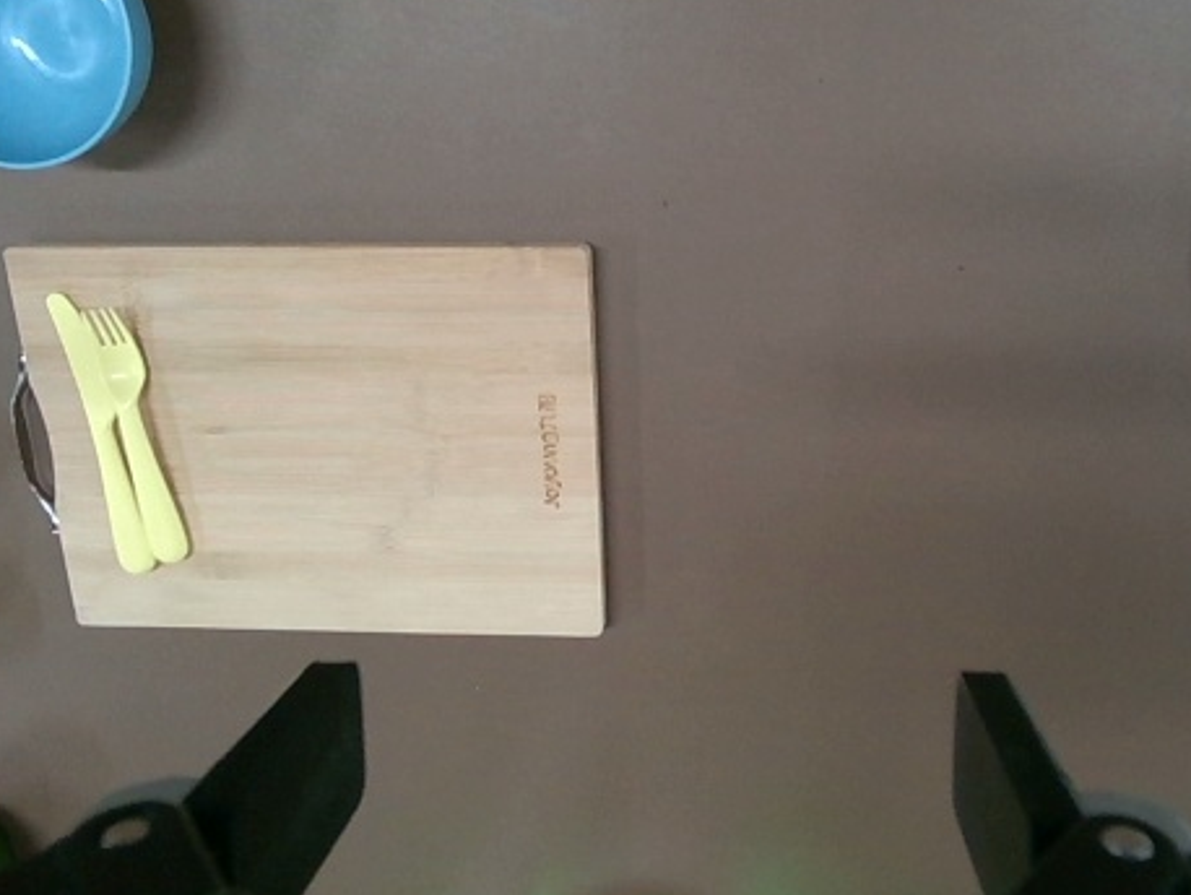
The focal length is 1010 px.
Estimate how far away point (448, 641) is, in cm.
63.0
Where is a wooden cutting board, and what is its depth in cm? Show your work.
Position in the image: (370, 414)
Endpoints: (50, 440), (596, 440)
Size in pixels = 596 - 50 = 546 px
Real size ≈ 32.4 cm
Distance from the camera = focal length · real size / size in pixels = 1010 · 32.4 / 546 = 59.9 cm
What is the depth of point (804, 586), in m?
0.615
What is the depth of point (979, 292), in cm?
56.6
